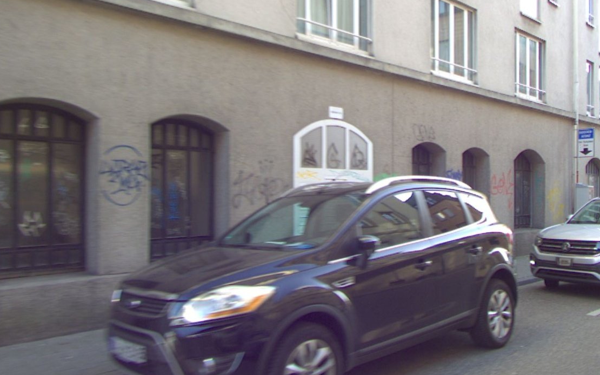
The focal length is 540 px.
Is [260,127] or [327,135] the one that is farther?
[327,135]

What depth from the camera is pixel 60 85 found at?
5631 millimetres

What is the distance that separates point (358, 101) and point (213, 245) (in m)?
4.71

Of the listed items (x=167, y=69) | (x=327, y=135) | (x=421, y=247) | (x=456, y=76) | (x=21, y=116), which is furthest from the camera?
(x=456, y=76)

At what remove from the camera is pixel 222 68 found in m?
6.96

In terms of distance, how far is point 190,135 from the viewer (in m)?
7.08

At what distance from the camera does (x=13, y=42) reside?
17.5 feet

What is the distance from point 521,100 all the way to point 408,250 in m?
9.29

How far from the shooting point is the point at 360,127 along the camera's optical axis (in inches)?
345

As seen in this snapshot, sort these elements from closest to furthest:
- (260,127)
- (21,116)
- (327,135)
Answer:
(21,116), (260,127), (327,135)

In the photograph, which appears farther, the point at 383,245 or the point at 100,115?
the point at 100,115

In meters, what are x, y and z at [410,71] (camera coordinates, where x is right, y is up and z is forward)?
(1.95, 1.98, 9.42)

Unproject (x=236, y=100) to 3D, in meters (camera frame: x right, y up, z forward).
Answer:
(-0.83, 1.10, 7.09)

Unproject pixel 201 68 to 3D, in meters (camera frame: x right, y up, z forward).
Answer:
(-1.23, 1.44, 6.76)

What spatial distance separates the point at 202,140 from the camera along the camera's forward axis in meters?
7.43

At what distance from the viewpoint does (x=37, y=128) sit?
583 centimetres

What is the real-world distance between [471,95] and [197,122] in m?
6.36

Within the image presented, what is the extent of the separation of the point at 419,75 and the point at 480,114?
2.39 meters

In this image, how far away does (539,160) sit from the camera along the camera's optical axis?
13601 mm

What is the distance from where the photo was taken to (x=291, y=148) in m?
7.73

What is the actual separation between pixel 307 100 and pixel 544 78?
8.38 m

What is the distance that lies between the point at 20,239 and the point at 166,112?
206 centimetres

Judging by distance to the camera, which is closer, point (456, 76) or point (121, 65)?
point (121, 65)
